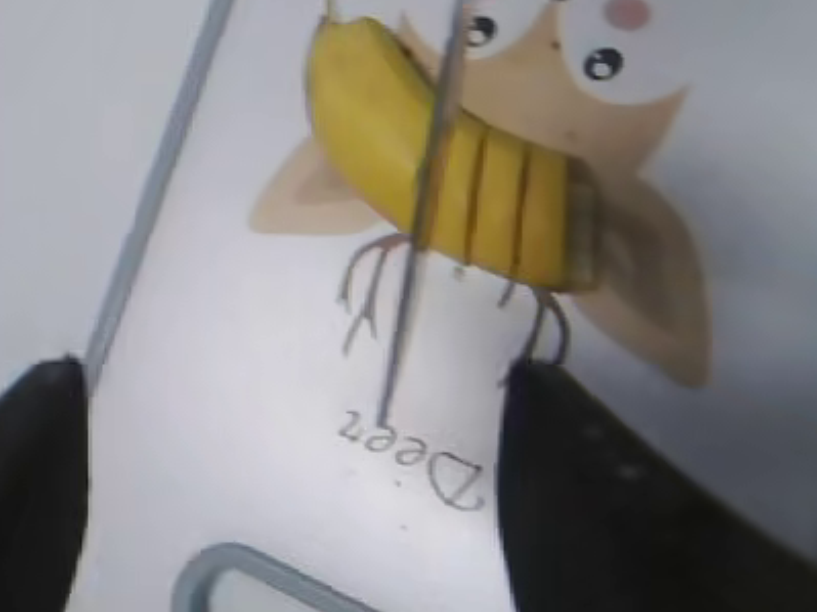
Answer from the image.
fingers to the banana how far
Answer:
Something like 16.3 centimetres.
